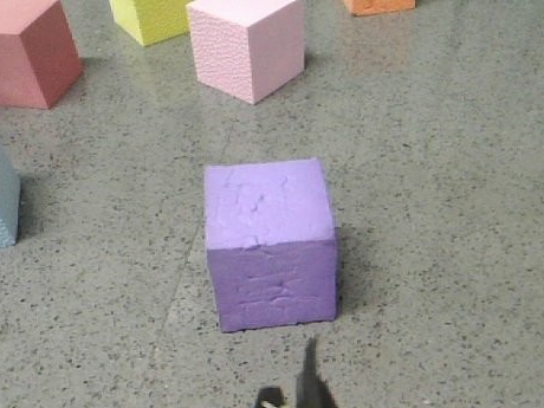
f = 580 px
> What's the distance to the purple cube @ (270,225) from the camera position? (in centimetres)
about 26.1 centimetres
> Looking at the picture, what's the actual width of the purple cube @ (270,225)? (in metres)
about 0.056 metres
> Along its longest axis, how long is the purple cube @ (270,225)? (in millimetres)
about 80 millimetres
